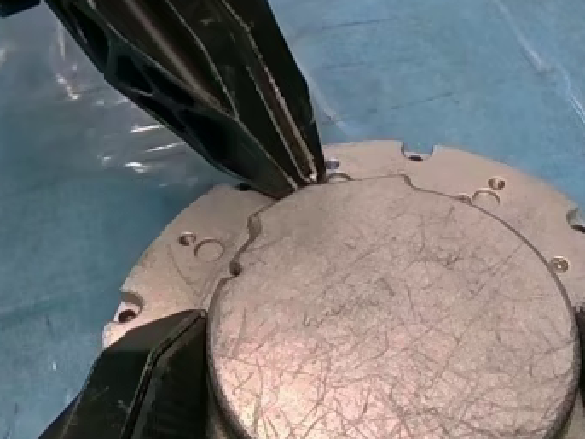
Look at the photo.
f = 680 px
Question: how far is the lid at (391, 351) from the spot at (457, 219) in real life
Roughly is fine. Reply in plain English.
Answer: Close to 27 mm.

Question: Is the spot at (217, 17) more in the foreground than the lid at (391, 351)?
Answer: No.

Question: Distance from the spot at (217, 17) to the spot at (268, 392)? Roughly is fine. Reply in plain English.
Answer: Looks like 65 mm.

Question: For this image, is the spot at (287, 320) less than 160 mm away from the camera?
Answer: Yes.

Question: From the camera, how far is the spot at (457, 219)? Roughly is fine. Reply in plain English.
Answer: About 107 mm from the camera.

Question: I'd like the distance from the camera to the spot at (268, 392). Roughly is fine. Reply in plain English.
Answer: That's 89 mm.

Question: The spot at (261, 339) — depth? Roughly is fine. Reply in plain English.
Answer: Close to 94 mm.

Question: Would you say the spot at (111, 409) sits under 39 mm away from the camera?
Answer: No.

